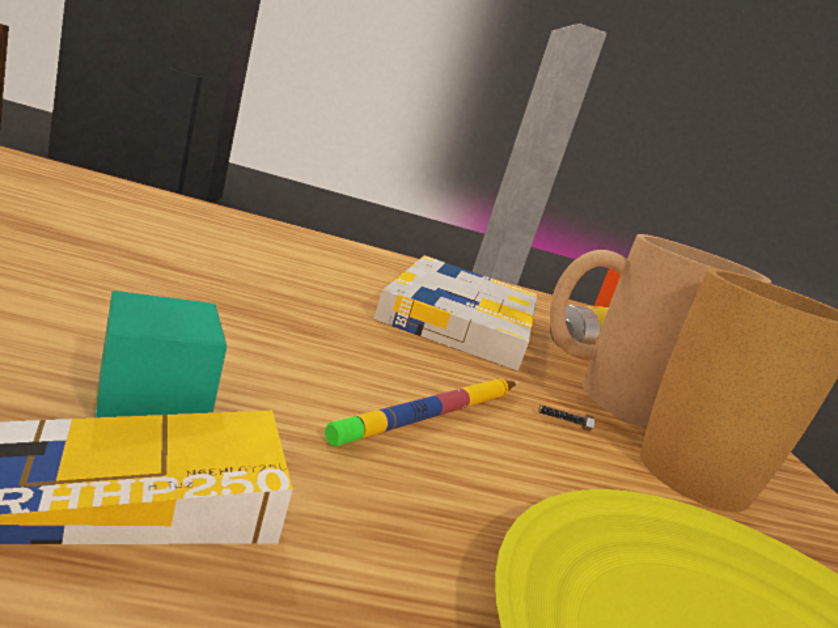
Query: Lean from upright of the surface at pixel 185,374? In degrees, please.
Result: 0°
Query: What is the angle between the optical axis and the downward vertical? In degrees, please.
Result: 72°
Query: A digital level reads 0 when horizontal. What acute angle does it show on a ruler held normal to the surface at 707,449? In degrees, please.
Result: 6°
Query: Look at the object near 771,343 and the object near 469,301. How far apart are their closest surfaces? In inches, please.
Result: 3.4 inches
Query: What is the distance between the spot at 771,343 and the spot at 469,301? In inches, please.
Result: 8.1 inches
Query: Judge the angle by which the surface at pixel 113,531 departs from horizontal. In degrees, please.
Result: 90°
